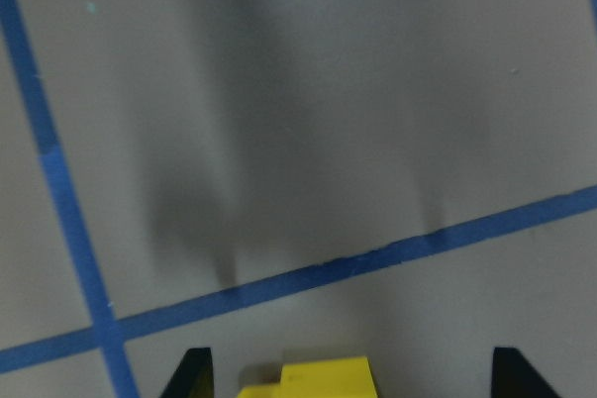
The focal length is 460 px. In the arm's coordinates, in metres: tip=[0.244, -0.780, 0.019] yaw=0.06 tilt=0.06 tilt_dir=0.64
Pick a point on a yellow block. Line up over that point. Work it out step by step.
Yellow block: pixel (324, 392)
Spot straight below the gripper: (348, 330)
Gap right in the image ≈ -0.011 m
Gap up in the image ≈ -0.019 m
Image right, in the arm's axes = (cos(yaw), sin(yaw)) = (cos(0.06), sin(0.06)) = (0.998, 0.060)
Image up, in the arm's axes = (-sin(yaw), cos(yaw)) = (-0.060, 0.998)
Move = gap right * image right + gap up * image up = -0.011 * (0.998, 0.060) + (-0.019) * (-0.060, 0.998) = (-0.010, -0.020) m
New position = tip + move = (0.244, -0.780) + (-0.010, -0.020) = (0.234, -0.800) m
Distance to move = sqrt((-0.010)^2 + (-0.020)^2) = 0.022 m
Lined up before the move (within 0.02 m)? 0.022 >= 0.02, so no
